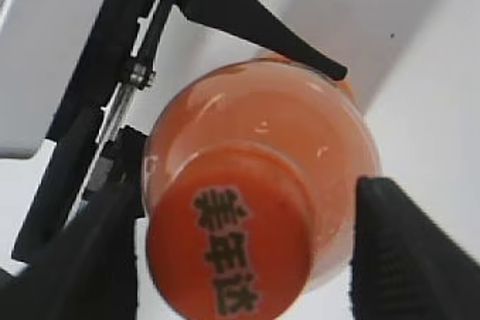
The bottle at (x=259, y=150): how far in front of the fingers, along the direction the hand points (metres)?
0.014 m
